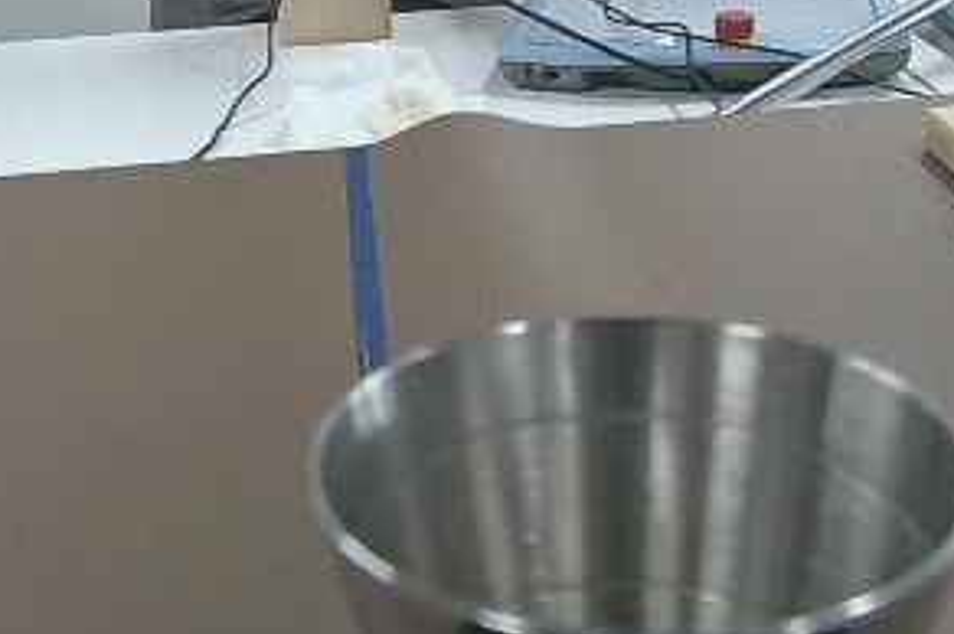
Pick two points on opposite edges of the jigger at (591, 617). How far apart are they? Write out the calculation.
Physical size ≈ 6.1 cm
Edges: (357, 617), (932, 617)
Size in the image = 932 - 357 = 575 px
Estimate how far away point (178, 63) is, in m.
1.235
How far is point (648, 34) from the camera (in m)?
1.121
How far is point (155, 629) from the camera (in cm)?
35.2
